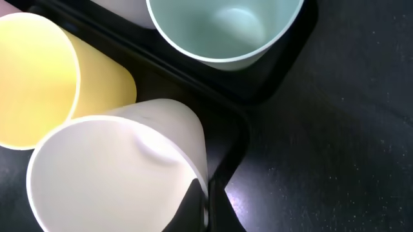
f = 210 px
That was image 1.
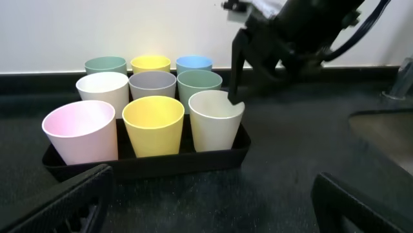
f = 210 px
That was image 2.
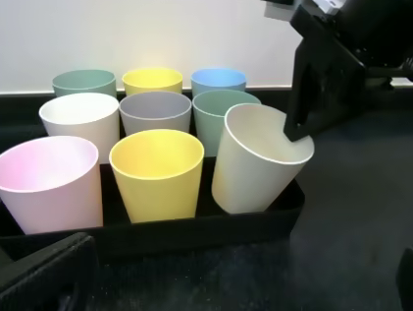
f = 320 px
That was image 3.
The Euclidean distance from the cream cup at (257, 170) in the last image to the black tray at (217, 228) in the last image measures 0.062 m.
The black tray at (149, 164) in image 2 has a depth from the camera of 0.252 m.
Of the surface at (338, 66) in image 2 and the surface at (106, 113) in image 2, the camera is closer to the surface at (106, 113) in image 2.
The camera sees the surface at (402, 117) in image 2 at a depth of 0.469 m.
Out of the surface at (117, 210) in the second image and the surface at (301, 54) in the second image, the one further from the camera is the surface at (117, 210) in the second image.
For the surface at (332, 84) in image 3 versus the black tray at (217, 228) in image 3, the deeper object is the black tray at (217, 228) in image 3.
